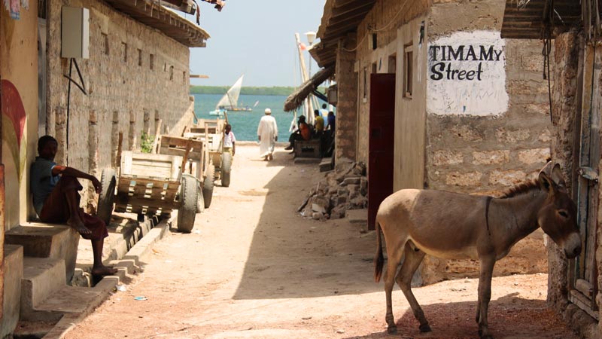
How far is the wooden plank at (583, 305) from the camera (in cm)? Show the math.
Endpoints: (569, 292), (598, 313)
Actual size: about 27.3 cm
Size in pixels = sqrt((598 - 569)^2 + (313 - 292)^2) = 36 px
Focal length: about 760 px
Distance from the camera = focal length * actual size / size in pixels = 760 * 27.3 / 36 = 576.3 cm
